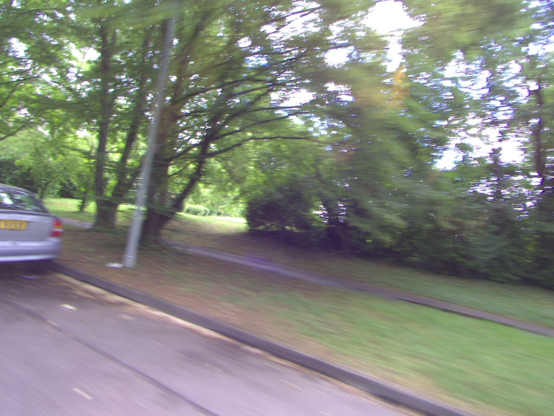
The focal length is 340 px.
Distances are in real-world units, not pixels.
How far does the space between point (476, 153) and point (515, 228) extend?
669 cm

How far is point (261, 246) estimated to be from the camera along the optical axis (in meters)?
15.2

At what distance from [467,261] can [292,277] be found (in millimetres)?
7122

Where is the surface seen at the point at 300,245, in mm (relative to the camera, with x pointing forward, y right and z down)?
(15958, 1096, 1679)

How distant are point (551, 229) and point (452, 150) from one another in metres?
6.42

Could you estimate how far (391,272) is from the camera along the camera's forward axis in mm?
12336

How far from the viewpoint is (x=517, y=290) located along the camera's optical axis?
11.3 meters

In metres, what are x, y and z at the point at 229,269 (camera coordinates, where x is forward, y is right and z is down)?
(8.10, -1.12, 1.40)

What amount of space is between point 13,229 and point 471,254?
42.2 feet

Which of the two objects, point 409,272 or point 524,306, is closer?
point 524,306

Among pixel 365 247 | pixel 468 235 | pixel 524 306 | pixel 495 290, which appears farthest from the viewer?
pixel 365 247

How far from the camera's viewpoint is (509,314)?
27.7 feet

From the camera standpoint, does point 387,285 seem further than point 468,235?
No

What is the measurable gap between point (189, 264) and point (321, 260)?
692 centimetres

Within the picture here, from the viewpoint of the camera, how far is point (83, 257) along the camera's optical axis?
7.07 metres

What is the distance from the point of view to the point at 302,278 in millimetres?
9260

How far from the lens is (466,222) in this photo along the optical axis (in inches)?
472

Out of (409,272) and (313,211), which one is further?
(313,211)

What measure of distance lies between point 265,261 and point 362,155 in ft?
21.4

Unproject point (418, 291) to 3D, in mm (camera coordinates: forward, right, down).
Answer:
(9892, 4119, 2330)

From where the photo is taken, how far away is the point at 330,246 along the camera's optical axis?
1669 cm

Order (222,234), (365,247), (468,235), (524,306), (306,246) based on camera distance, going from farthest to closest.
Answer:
(222,234) → (306,246) → (365,247) → (468,235) → (524,306)

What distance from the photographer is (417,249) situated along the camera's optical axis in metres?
14.3
